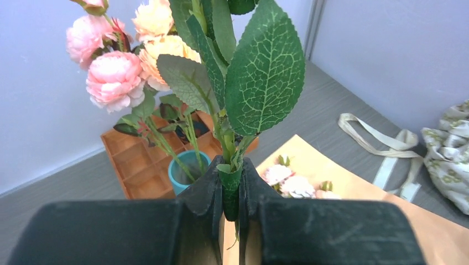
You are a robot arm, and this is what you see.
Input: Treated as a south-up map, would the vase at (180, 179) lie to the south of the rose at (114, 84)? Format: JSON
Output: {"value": "no"}
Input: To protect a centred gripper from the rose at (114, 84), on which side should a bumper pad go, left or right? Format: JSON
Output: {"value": "left"}
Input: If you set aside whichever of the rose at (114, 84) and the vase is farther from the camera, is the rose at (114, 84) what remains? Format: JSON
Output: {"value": "yes"}
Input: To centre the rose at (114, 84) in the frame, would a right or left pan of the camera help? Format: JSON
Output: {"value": "left"}
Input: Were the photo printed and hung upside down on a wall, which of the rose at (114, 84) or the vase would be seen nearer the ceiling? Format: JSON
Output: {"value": "the vase"}
